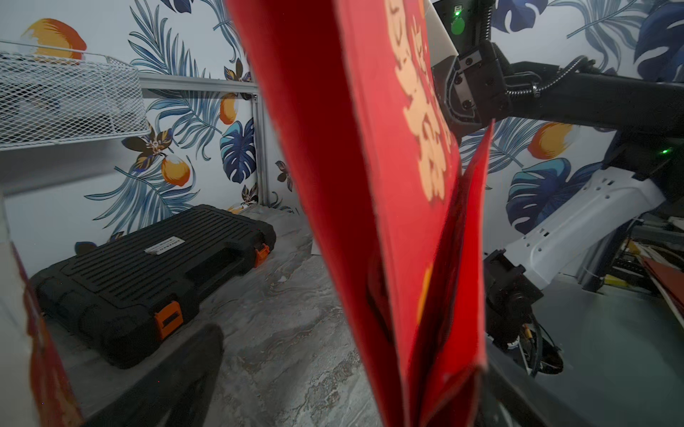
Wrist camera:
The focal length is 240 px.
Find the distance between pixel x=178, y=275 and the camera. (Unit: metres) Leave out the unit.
0.440
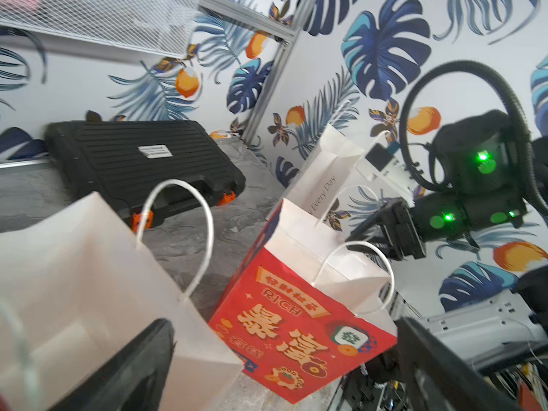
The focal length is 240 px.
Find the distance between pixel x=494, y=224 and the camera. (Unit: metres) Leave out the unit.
0.263
